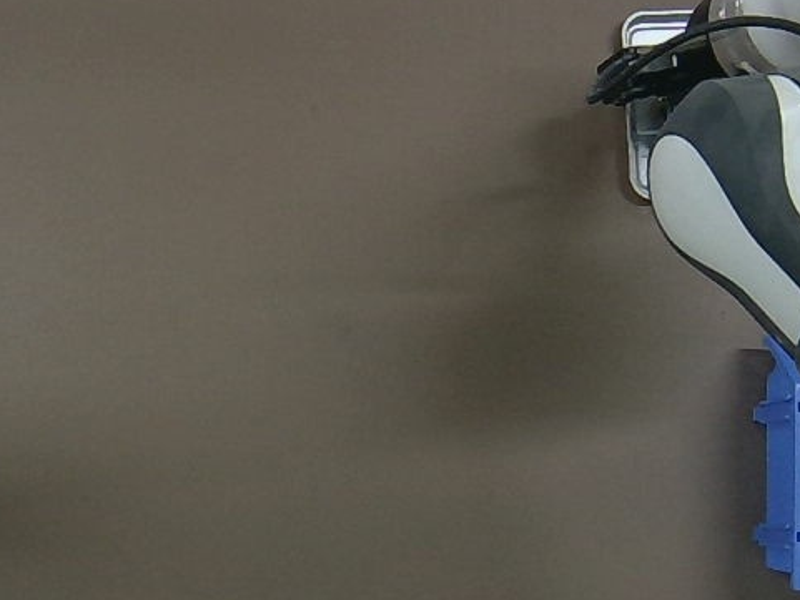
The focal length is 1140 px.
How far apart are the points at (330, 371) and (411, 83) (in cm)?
23.2
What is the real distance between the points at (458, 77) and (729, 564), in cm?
42.0
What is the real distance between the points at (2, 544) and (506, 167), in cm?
47.4
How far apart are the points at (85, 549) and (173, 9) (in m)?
0.419
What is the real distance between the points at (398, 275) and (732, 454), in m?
0.283
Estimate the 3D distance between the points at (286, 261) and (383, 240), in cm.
7.5
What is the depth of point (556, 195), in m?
0.873
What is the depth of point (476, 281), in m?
0.858
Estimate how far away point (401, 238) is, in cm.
86.7
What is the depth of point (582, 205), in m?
0.868
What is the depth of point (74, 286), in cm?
85.9
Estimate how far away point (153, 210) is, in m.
0.867
